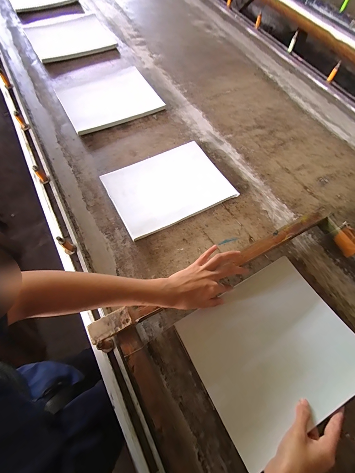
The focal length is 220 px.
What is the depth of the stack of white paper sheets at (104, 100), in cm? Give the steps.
Edges: (66, 115), (151, 87)
Actual span ~ 27.2 cm
Span in the image = sqrt((151 - 66)**2 + (115 - 87)**2) = 89 px
Depth = focal length * actual span / span in the image = 220 * 27.2 / 89 = 67.2 cm
